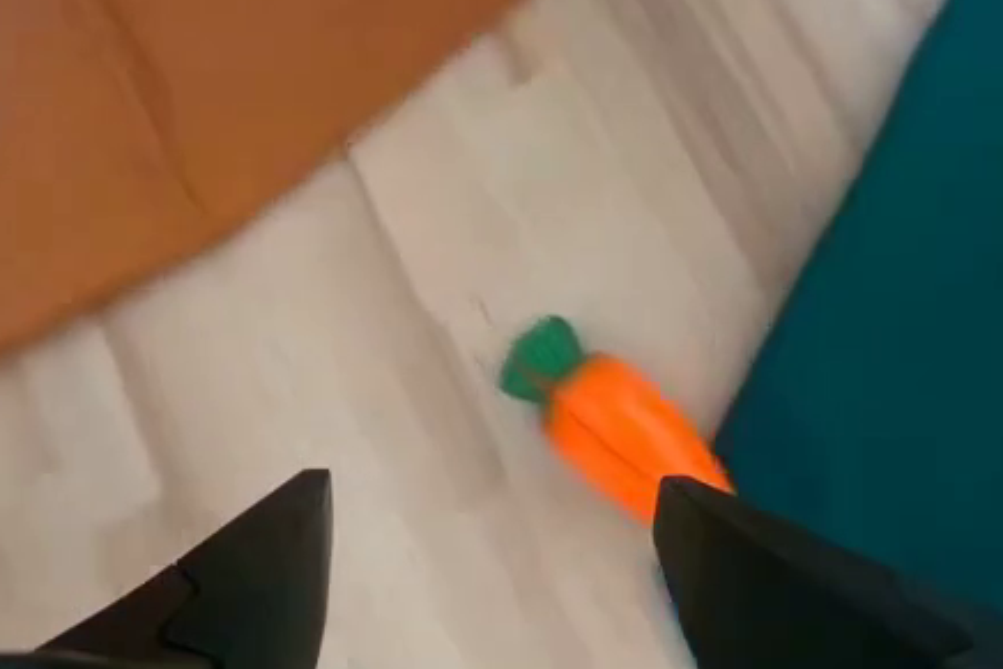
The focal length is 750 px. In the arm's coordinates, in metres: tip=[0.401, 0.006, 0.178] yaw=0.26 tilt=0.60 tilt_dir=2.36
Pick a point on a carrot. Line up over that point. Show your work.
Carrot: pixel (610, 426)
Where the gripper would land: (601, 498)
Offset right in the image: about 0.007 m
Offset up in the image: about 0.022 m
Image right, in the arm's axes = (cos(yaw), sin(yaw)) = (cos(0.26), sin(0.26)) = (0.966, 0.257)
Image up, in the arm's axes = (-sin(yaw), cos(yaw)) = (-0.257, 0.966)
Move = offset right * image right + offset up * image up = 0.007 * (0.966, 0.257) + 0.022 * (-0.257, 0.966) = (0.001, 0.023) m
Target = tip + move = (0.401, 0.006) + (0.001, 0.023) = (0.402, 0.029) m
Length of the move = sqrt(0.001^2 + 0.023^2) = 0.023 m
Lined up already (within 0.02 m)? 0.023 >= 0.02, so no
